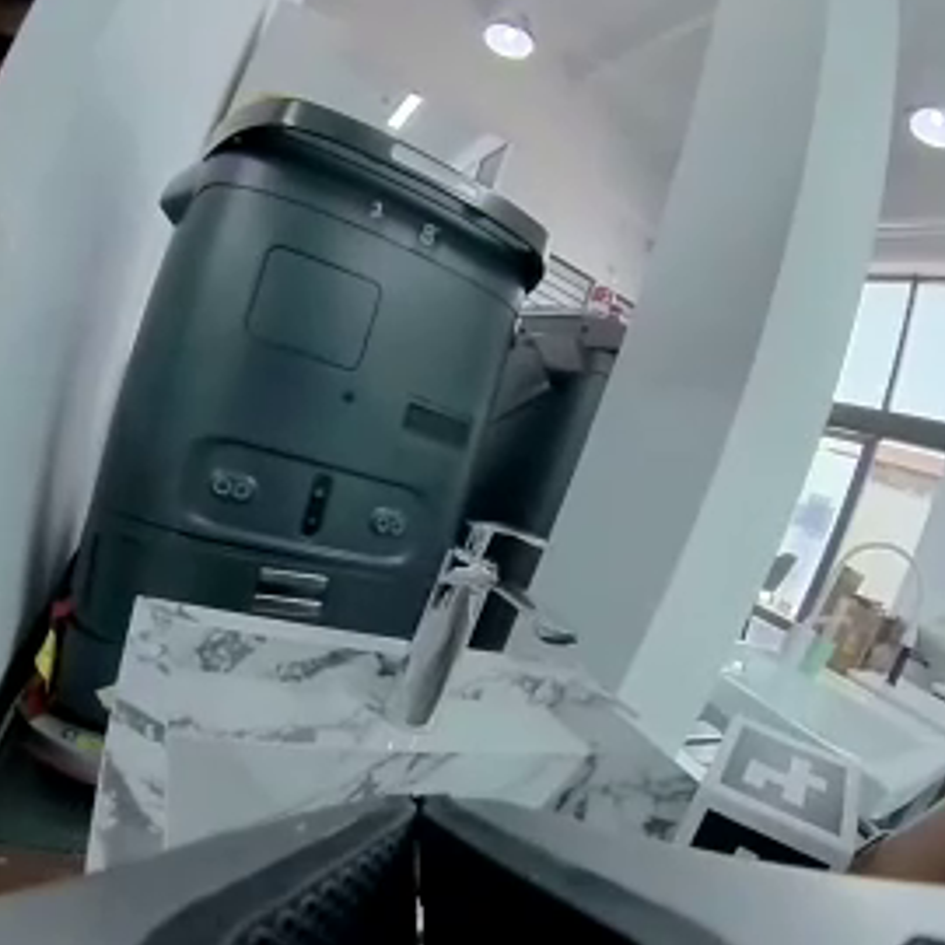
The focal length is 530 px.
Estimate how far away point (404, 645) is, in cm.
45.6
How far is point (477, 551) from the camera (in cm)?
39.2
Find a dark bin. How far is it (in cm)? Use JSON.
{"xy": [313, 390], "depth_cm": 66.8}
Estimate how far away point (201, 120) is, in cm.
112.5
